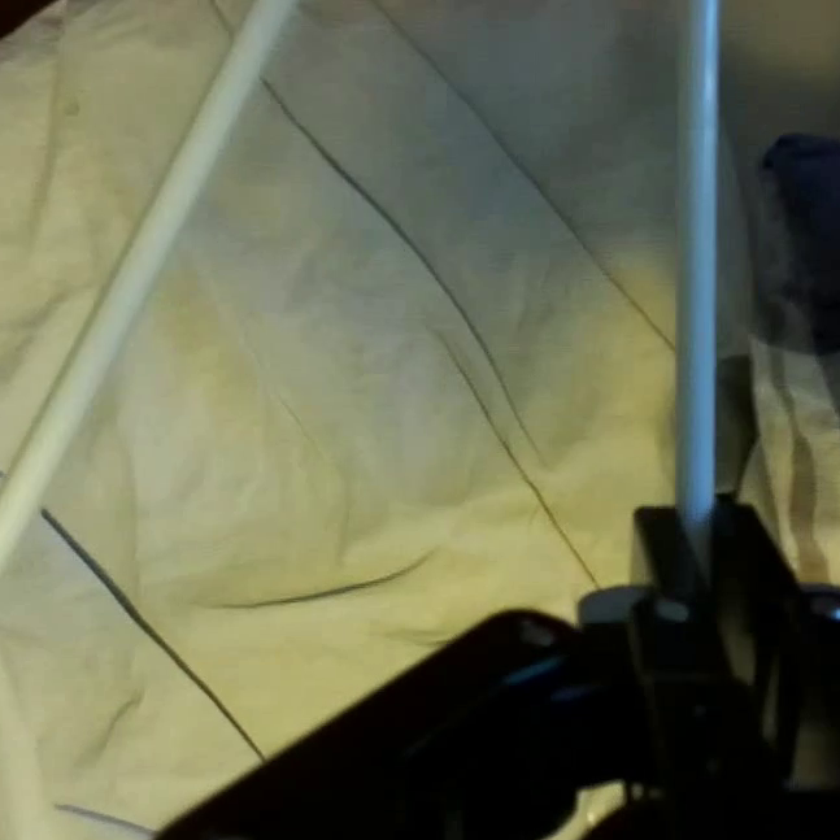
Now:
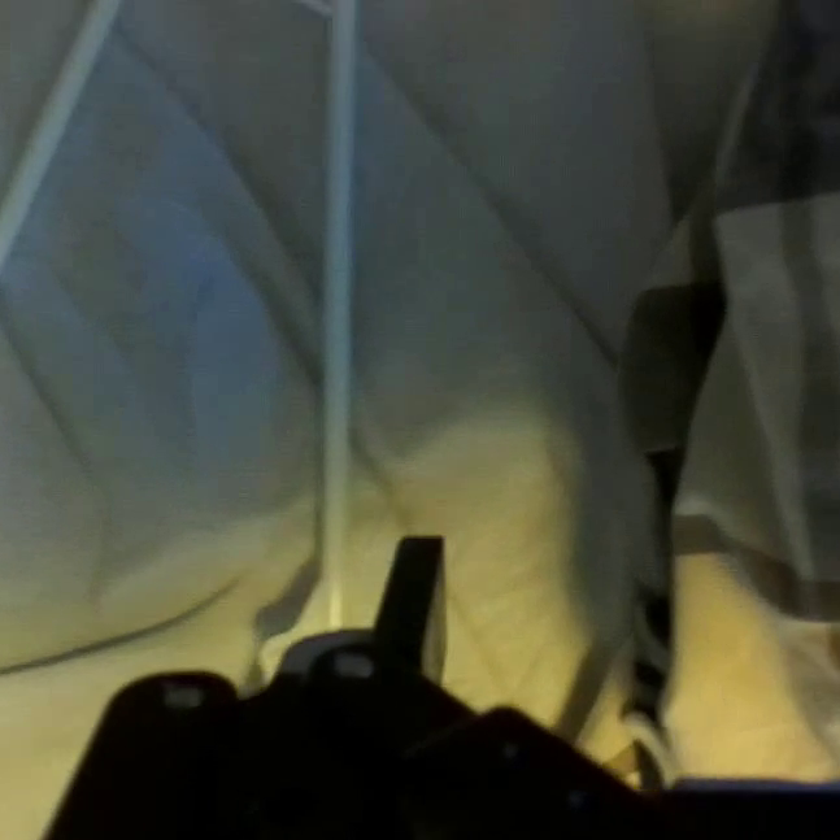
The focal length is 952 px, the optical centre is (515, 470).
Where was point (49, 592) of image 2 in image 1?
[311, 552]
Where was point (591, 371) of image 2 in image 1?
hidden
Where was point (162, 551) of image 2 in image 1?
[382, 528]
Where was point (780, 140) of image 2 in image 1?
[767, 301]
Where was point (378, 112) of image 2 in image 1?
[529, 209]
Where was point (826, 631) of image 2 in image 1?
hidden
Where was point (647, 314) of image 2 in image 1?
[727, 375]
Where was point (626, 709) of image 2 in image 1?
hidden
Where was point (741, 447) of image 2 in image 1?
[766, 501]
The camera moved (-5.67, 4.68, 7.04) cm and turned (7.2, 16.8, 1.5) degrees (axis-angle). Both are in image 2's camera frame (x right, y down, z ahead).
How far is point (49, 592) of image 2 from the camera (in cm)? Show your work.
Same point in image 1: (311, 552)
Lens distortion: small
Without the rotation = (311, 552) rotated by (-7.2, -16.8, -1.5) degrees = (-15, 703)
Parallax in y = 703 − 592 = 111 px
Pixels from centre = 703 − 470 = 233 px
Depth = (focal length × move down − pixels from centre × move ahead) ÷ parallax = (952 × 4.68 − 233 × 7.04) ÷ 111 = (4455.36 − 1640.32) ÷ 111 = 2815.04 ÷ 111 = 25.4 cm
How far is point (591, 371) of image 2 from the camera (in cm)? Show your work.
Same point in image 1: hidden, so can't triangulate
Estimated depth ≈ 26.6 cm
